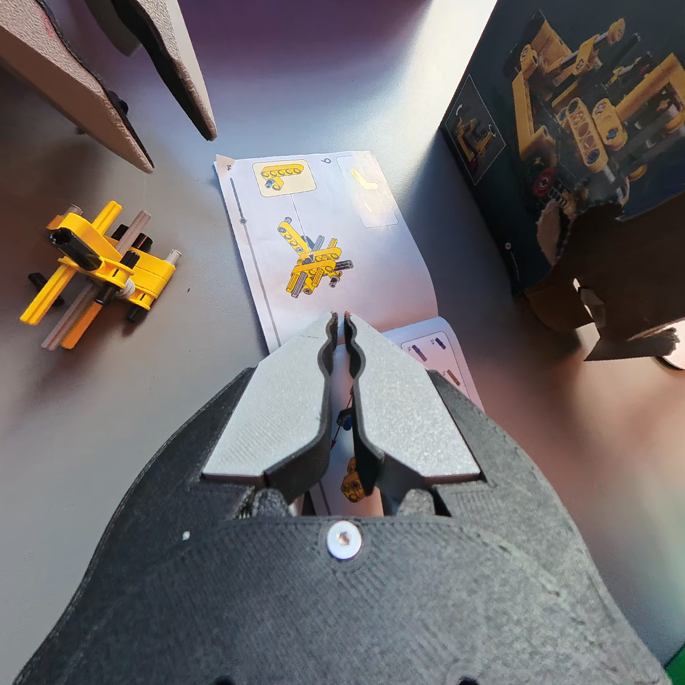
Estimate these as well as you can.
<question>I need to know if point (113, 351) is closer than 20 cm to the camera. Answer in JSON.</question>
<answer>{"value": true}</answer>
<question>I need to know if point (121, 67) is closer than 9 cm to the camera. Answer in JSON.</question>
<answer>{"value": false}</answer>
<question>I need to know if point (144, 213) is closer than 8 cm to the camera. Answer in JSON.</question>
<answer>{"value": false}</answer>
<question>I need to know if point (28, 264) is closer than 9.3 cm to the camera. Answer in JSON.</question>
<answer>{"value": false}</answer>
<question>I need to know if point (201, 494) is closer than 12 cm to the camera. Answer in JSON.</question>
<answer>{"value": true}</answer>
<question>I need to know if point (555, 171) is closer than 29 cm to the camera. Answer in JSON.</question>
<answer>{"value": true}</answer>
